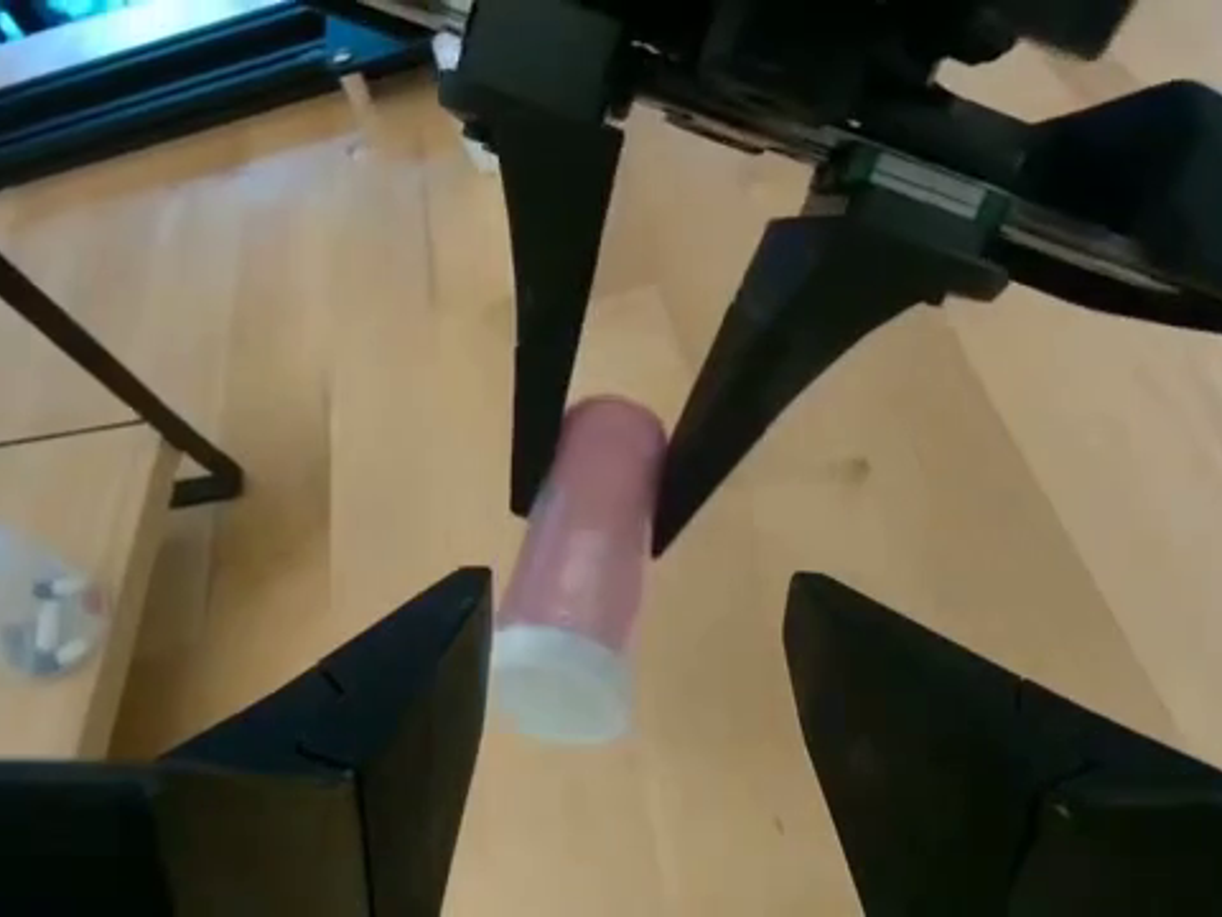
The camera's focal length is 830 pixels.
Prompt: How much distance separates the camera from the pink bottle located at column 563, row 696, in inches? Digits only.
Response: 5

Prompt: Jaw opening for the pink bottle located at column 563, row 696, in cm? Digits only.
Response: 2

